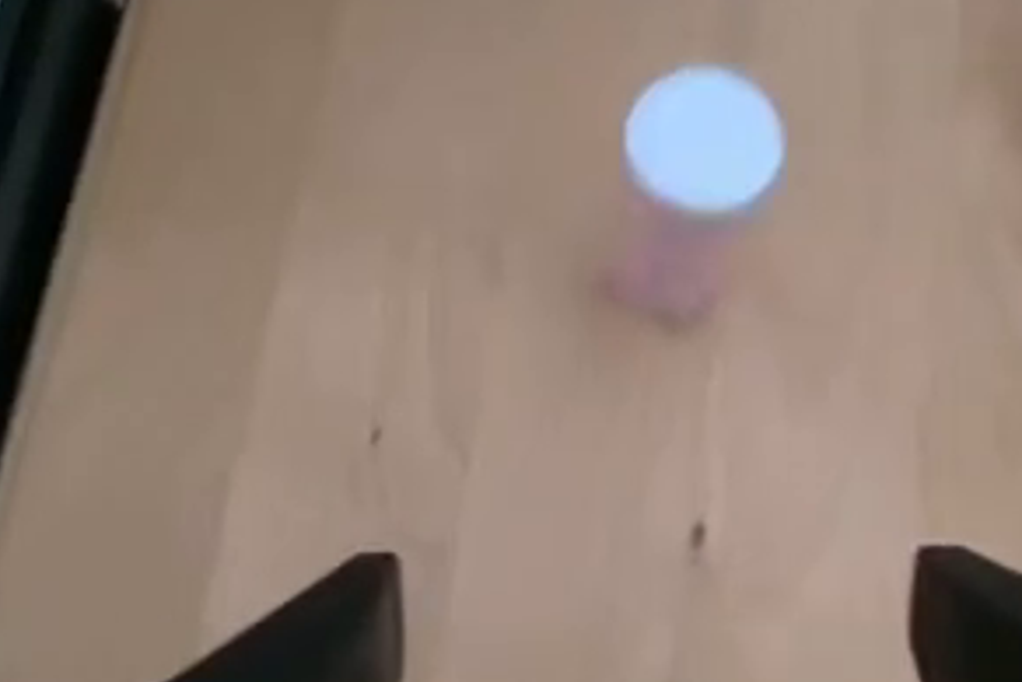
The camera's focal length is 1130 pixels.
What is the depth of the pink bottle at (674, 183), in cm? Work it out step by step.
Real size ≈ 2.1 cm
Edge pixels: (629, 161), (745, 219)
Size in pixels = √((745 − 629)² + (219 − 161)²) = 130 px
Distance = focal length × real size ÷ size in pixels = 1130 × 2.1 ÷ 130 = 18.3 cm
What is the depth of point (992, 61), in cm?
25.8
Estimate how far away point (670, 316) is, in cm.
24.1
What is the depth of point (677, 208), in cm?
18.3
